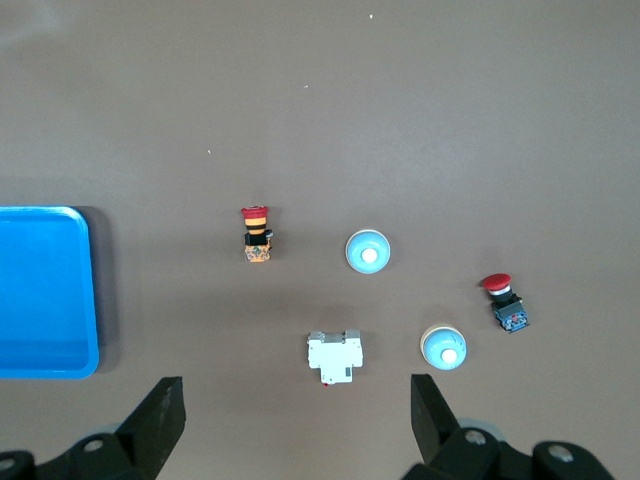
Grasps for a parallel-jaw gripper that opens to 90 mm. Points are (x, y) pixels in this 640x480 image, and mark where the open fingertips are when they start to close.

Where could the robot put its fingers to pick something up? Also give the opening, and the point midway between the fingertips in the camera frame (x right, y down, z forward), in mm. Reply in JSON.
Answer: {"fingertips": [[241, 234], [280, 232]], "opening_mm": 57, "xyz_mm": [-89, -12, 564]}

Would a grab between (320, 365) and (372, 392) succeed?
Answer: No

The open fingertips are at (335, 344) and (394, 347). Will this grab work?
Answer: No

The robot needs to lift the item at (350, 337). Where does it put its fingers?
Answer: [[305, 353], [365, 357]]

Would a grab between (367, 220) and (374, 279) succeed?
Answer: Yes

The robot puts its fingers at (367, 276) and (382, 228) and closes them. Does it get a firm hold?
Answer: Yes

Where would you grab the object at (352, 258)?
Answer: [[340, 260], [394, 239]]

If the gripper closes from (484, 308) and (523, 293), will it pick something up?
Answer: Yes

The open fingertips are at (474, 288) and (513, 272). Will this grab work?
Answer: Yes

